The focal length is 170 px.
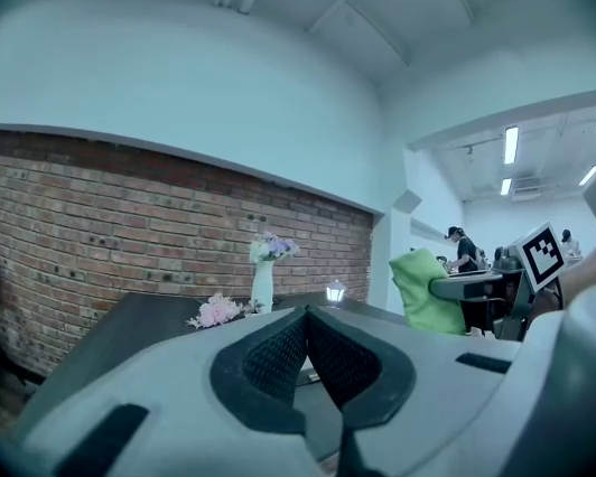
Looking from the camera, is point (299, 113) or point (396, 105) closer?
point (299, 113)

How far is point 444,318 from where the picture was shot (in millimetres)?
186

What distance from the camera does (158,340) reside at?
356mm

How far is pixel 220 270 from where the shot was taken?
0.82 meters

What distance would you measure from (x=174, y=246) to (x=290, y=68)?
1.38 metres

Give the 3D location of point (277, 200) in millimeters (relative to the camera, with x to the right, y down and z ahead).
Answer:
(-124, -223, 995)

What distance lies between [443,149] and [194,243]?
399.2 cm

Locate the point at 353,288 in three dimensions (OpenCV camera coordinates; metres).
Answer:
(0.453, 0.415, 1.350)

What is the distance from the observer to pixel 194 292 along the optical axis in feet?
2.46

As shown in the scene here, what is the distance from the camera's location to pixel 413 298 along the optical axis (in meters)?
0.22

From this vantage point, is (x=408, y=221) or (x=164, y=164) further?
(x=408, y=221)

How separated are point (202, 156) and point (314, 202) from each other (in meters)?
0.74

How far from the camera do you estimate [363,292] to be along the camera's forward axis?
1.42m

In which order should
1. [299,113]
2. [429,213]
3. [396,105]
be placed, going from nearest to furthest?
1. [299,113]
2. [396,105]
3. [429,213]

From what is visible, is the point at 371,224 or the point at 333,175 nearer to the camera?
the point at 333,175

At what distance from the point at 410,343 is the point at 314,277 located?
1.09m

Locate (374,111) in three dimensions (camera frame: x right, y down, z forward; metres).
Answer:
(0.827, -1.354, 1.448)

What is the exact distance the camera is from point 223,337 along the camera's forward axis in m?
0.08

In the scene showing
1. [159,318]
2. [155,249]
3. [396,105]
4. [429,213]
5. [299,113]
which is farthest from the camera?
[429,213]

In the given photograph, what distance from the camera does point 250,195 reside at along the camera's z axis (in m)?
0.91

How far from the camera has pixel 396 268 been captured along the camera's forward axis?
250mm

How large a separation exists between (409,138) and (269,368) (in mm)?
1857

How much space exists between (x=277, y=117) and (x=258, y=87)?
0.22 metres
